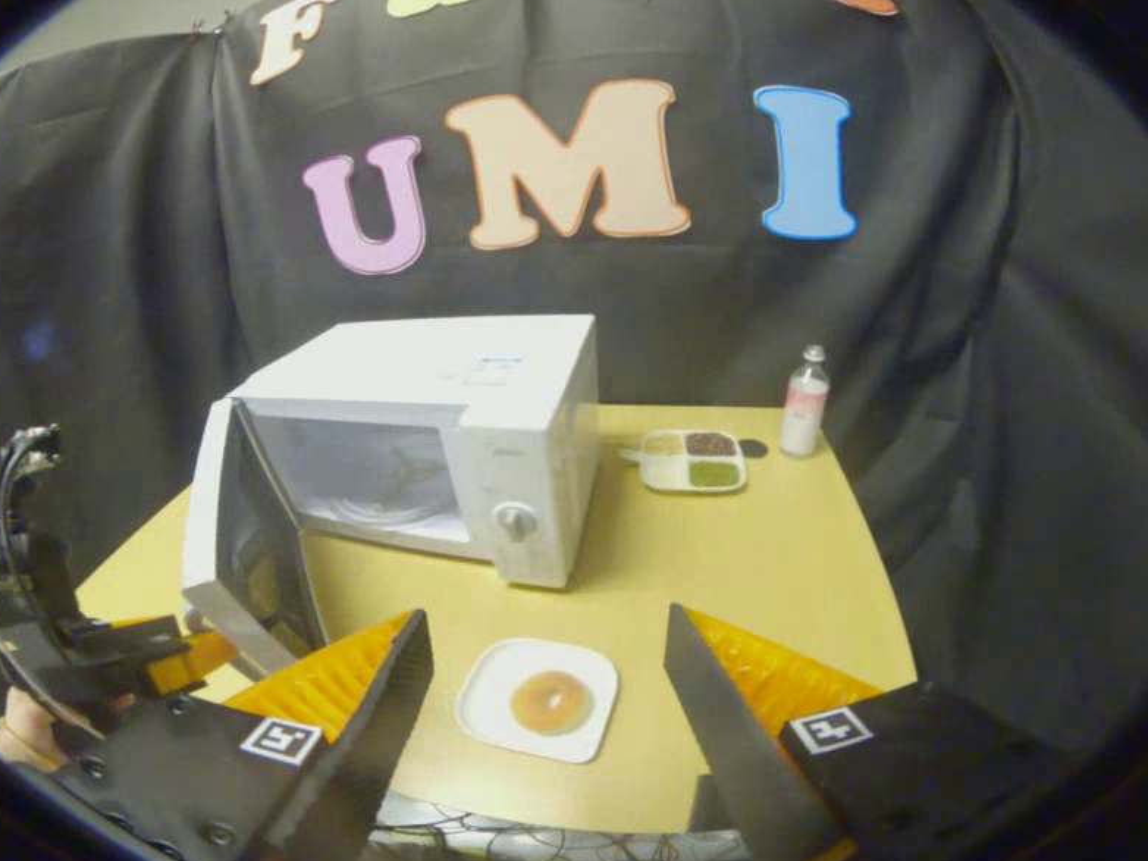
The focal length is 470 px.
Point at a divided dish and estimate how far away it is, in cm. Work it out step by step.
Pixel: (692, 460)
Edges: (637, 462), (745, 462)
Span in pixels = 745 - 637 = 108 px
True span ≈ 16.1 cm
Depth = focal length · true span / span in pixels = 470 · 16.1 / 108 = 70.1 cm
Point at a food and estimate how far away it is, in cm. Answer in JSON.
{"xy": [549, 701], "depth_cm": 35.8}
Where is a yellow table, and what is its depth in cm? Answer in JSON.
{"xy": [777, 573], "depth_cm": 46.1}
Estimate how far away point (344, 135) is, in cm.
65.5
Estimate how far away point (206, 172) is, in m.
0.688
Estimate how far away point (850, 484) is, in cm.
81.7
